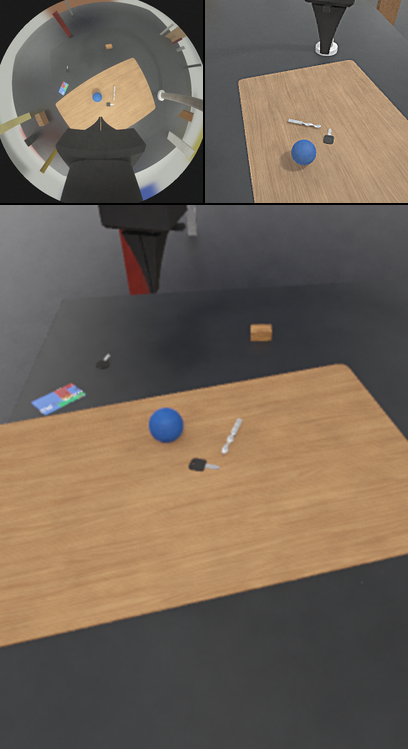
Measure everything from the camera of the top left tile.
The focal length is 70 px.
1. I need to know which of the spot at pixel (47, 80) and the key at (109, 104) is farther from the camera. Answer in a sentence.
That would be the spot at pixel (47, 80).
2. I need to know which of the spot at pixel (70, 119) and the block at (108, 46) is farther from the camera. Answer in a sentence.
That would be the spot at pixel (70, 119).
3. I need to know which of the spot at pixel (47, 59) and the ball at (97, 97) is farther from the camera. Answer in a sentence.
That would be the spot at pixel (47, 59).
4. how far is the ball at (97, 97) from the card at (63, 88) in real life
Answer in a sentence.
The distance is about 0.257 m.
5. For this image, is the camera closer to the spot at pixel (107, 72) or not, when compared with the spot at pixel (131, 125)? (Y/N)
Y
6. Tell me the distance from the viewpoint to the card at (63, 88). Tell me briefly.
0.411 m from the camera.
